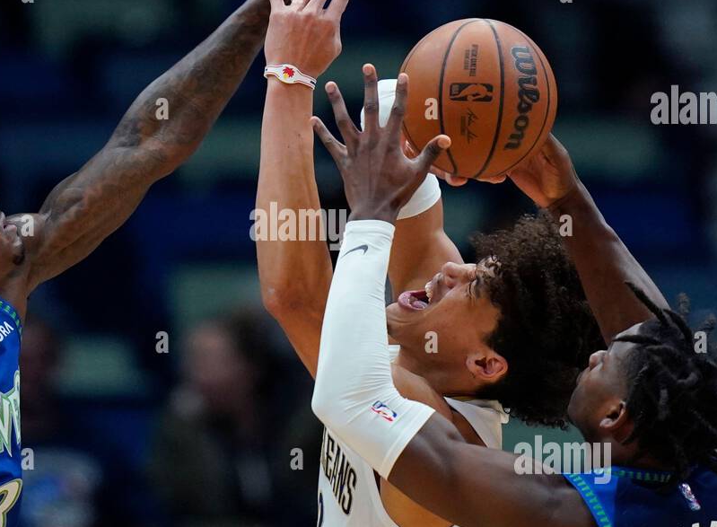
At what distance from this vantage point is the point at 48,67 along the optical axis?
7.66 metres

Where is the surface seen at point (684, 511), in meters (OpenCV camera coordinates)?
(0.64, 0.48, 3.18)

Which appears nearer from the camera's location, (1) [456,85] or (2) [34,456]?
(1) [456,85]

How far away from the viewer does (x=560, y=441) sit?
616 centimetres

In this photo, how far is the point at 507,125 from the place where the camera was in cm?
357

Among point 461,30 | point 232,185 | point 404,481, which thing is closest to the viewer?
point 404,481

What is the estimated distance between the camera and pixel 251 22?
4213 millimetres

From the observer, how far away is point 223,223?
713 centimetres

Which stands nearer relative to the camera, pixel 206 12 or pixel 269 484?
pixel 269 484

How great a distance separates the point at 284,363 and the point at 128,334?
0.87 meters

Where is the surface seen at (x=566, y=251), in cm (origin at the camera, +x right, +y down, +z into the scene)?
(49, -3, 379)

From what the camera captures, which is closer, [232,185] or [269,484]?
[269,484]

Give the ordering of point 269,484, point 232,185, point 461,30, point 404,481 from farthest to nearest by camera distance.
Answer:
point 232,185 → point 269,484 → point 461,30 → point 404,481

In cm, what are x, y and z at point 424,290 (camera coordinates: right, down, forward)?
(16, 6, 385)

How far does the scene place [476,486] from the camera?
3076mm

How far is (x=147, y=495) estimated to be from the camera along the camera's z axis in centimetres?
622

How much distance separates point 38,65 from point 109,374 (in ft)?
5.71

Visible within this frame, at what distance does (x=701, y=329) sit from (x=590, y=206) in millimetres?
419

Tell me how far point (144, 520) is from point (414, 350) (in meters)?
2.72

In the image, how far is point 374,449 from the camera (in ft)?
10.1

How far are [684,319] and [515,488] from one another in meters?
0.55

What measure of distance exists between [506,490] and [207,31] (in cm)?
502

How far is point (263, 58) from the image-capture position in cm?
751
